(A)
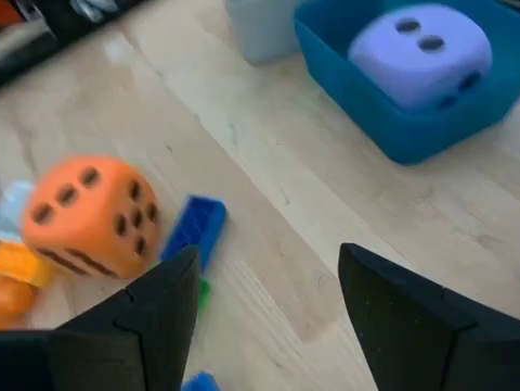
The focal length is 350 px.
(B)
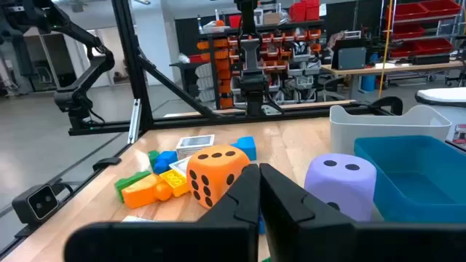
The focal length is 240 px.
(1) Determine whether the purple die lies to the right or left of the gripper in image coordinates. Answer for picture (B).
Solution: right
